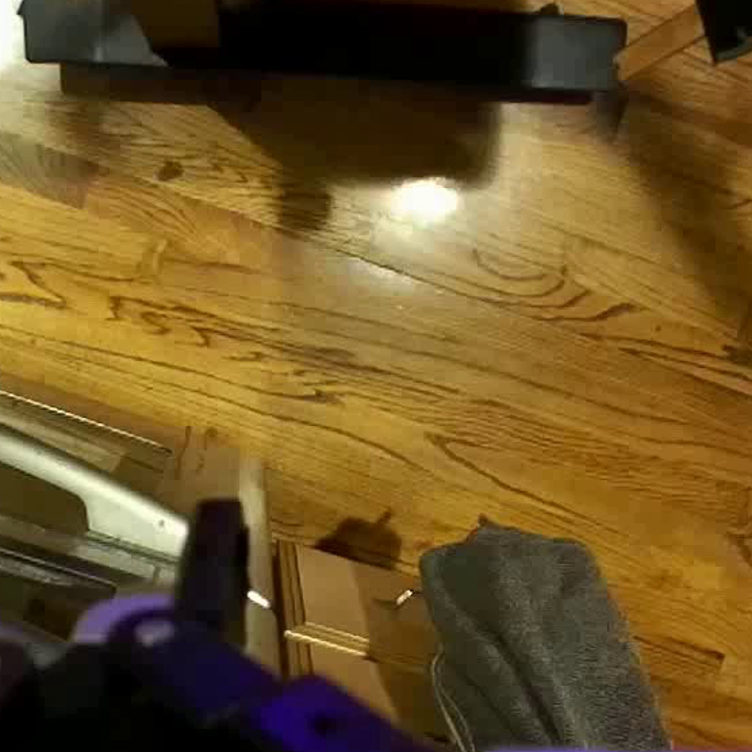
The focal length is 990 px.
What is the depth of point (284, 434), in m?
1.263
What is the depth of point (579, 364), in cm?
127.5
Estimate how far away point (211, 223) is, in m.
1.209
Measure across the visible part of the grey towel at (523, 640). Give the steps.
Actual size ≈ 14.6 cm
Edge pixels: (439, 650), (626, 628)
Apparent size = √((626 - 439)² + (650 - 628)²) = 188 px
